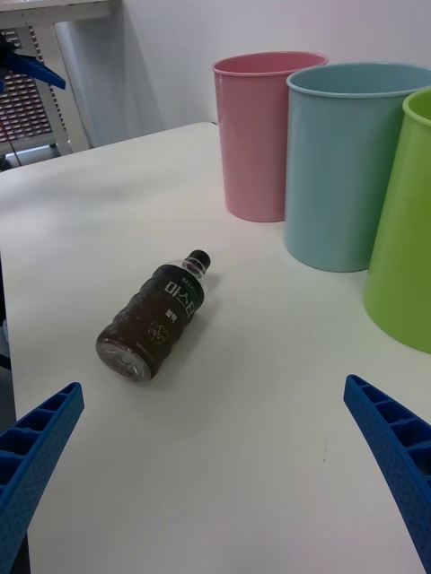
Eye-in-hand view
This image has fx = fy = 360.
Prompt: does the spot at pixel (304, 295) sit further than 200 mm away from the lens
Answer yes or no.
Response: Yes

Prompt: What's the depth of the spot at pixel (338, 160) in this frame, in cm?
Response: About 38.5 cm

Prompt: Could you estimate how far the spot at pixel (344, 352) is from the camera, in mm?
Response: About 383 mm

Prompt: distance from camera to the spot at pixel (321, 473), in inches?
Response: About 11.5 in

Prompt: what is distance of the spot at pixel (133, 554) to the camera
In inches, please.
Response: About 10.2 in

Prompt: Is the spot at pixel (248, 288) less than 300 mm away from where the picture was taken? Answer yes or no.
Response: No

